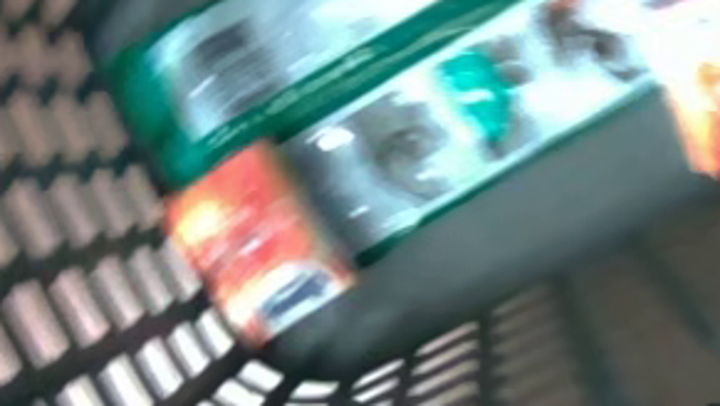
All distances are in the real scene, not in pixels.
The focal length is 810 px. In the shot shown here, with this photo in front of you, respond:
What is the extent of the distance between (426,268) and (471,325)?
0.113ft

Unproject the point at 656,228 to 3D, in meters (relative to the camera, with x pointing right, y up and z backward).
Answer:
(0.126, -0.012, -0.327)

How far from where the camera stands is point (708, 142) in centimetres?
31.8

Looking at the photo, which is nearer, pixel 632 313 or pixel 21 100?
pixel 632 313

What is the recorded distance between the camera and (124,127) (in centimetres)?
38.2

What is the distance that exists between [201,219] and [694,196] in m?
0.210

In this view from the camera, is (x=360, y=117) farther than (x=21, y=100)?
Yes

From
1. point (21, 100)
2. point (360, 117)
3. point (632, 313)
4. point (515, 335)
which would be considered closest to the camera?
point (632, 313)

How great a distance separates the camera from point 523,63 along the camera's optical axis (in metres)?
0.352

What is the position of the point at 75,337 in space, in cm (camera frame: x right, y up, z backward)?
(-9.3, -4.5, -29.7)

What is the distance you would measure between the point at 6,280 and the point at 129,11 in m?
0.154

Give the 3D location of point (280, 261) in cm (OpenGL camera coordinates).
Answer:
(-3.1, -2.4, -34.7)

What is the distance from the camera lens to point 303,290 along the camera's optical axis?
0.349 m

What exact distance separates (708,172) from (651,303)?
0.338 feet

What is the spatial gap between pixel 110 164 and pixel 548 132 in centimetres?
18.6

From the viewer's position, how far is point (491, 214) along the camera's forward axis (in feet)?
1.182

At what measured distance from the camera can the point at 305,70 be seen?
0.368m

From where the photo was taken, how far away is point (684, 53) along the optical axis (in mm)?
314

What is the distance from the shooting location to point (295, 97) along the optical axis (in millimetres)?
369

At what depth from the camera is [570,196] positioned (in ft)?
1.160

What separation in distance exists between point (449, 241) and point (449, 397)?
9.4cm

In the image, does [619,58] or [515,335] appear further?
[619,58]

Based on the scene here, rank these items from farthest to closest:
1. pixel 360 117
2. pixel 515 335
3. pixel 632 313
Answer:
pixel 360 117 > pixel 515 335 > pixel 632 313
